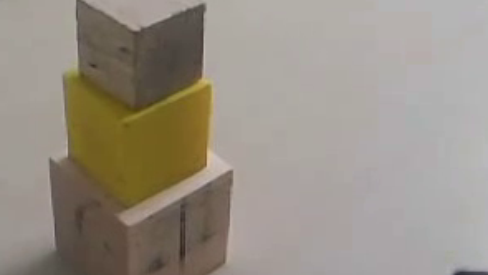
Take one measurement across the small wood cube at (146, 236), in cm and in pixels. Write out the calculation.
Real size ≈ 10.7 cm
Edge pixels: (57, 239), (227, 234)
Apparent size = √((227 − 57)² + (239 − 234)²) = 170 px
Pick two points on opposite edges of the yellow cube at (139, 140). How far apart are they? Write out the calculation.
Real size ≈ 8.1 cm
Edge pixels: (68, 136), (208, 145)
Apparent size = √((208 − 68)² + (145 − 136)²) = 140 px
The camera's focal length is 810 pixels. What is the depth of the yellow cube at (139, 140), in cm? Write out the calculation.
Distance = focal length × real size ÷ apparent size = 810 × 8.1 ÷ 140 = 46.9 cm
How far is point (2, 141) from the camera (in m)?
0.628
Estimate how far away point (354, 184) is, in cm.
58.4
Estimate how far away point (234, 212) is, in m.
0.560
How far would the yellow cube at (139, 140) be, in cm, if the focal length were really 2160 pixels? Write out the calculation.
Distance = focal length × real size ÷ apparent size = 2160 × 8.1 ÷ 140 = 125.0 cm
